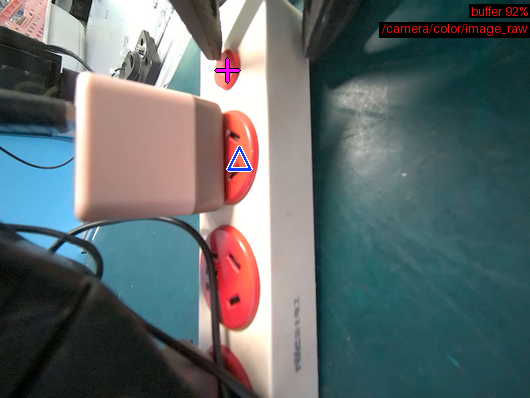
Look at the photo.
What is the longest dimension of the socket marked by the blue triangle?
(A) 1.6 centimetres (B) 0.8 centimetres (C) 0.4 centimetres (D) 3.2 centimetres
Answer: D
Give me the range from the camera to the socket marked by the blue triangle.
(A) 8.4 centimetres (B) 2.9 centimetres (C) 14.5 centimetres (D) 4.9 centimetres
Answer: A
